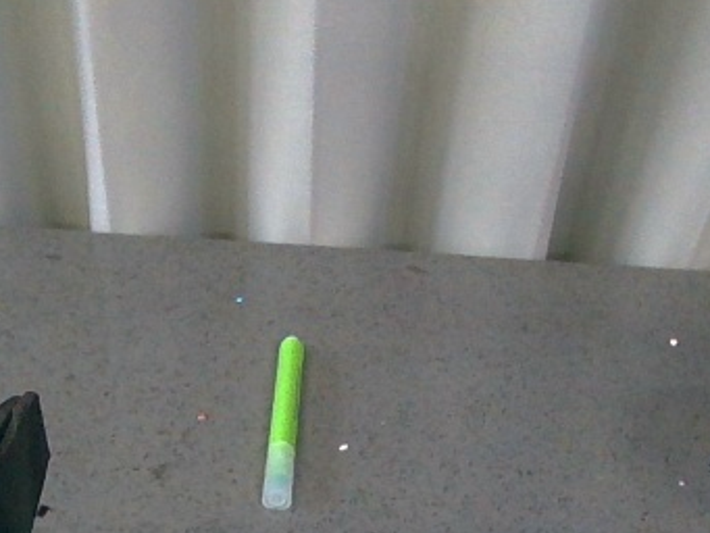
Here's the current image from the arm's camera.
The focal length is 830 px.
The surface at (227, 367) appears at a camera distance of 538 mm.
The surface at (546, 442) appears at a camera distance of 506 mm.
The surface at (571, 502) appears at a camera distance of 466 mm.
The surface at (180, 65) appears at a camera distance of 614 mm.
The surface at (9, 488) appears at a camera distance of 87 mm.
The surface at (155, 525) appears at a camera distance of 424 mm.
